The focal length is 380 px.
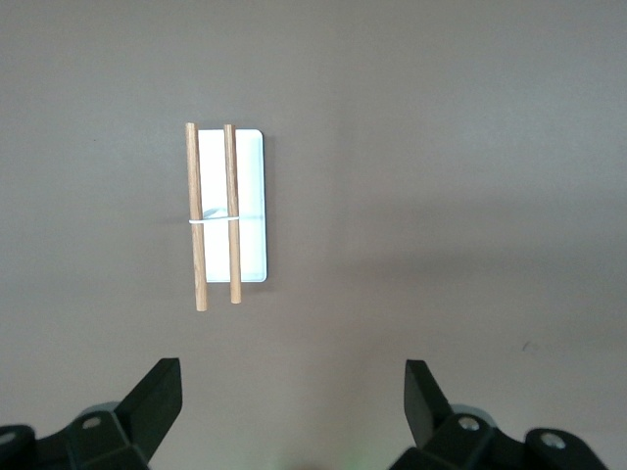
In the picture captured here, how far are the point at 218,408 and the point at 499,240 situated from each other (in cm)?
56.3

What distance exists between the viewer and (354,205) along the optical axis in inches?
24.05

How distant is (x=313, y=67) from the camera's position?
57.3cm

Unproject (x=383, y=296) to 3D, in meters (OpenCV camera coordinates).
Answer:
(0.112, 0.096, 0.638)

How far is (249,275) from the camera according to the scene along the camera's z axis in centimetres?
62.5

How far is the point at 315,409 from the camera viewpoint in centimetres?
67.4

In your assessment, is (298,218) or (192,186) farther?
(298,218)

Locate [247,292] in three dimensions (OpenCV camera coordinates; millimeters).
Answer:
(-115, 89, 635)

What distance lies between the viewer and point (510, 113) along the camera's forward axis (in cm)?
58.8

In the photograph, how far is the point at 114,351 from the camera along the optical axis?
0.65 metres

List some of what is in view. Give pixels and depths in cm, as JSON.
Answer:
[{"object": "rack", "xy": [230, 210], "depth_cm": 51.4}]

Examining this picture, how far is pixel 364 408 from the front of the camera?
0.68 meters

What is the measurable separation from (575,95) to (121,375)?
0.88 meters

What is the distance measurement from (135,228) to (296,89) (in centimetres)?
33.9

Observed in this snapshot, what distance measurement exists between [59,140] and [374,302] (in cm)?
56.6

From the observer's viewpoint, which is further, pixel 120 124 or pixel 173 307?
pixel 173 307

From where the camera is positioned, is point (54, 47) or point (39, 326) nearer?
point (54, 47)

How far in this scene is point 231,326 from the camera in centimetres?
64.5
